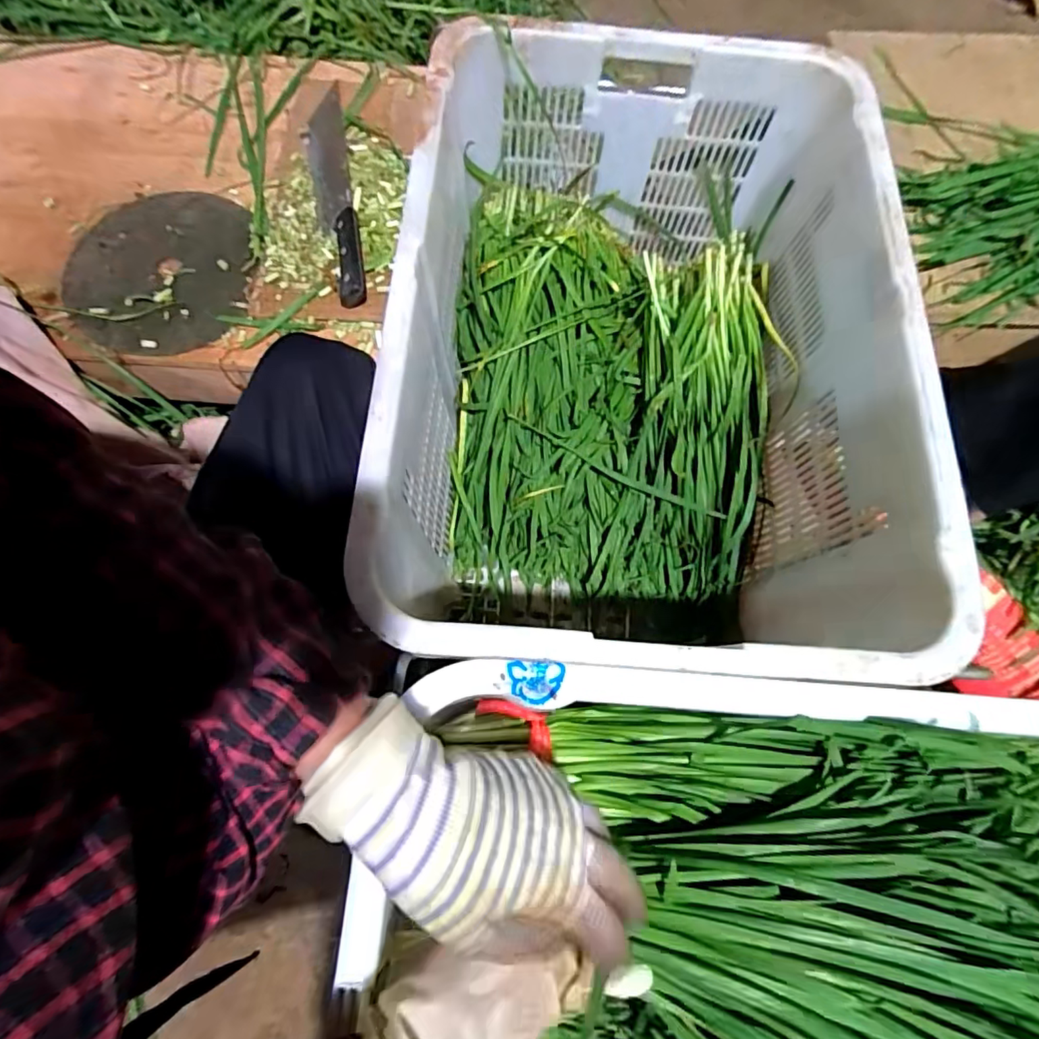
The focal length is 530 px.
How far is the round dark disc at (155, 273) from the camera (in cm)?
57.0
